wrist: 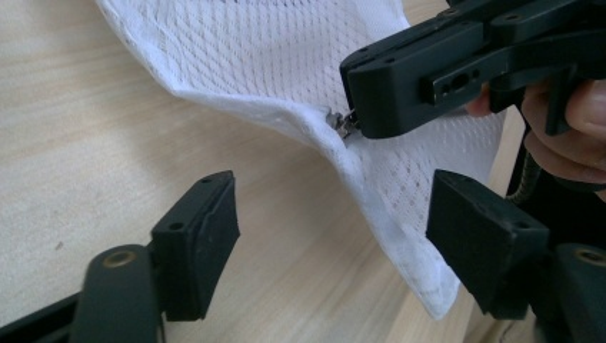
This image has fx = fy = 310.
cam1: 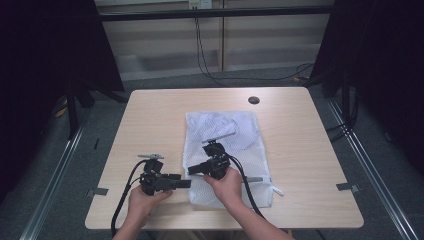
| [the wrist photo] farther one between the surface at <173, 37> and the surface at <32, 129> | the surface at <173, 37> |
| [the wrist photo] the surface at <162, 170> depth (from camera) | 0.118 metres |
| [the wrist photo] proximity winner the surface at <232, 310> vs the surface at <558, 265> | the surface at <558, 265> |
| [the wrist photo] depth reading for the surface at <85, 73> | 0.114 metres |
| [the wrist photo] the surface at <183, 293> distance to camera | 0.064 metres |
